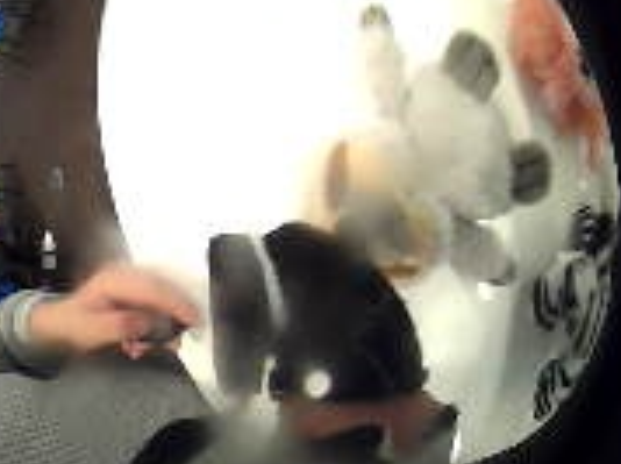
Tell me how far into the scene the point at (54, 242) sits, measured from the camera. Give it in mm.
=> 1412
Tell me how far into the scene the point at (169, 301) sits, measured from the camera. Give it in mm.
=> 184
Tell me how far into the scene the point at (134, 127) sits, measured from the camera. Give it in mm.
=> 220
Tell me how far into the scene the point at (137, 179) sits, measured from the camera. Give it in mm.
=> 223
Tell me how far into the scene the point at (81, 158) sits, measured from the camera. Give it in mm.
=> 1275
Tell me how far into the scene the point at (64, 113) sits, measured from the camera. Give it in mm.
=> 1277
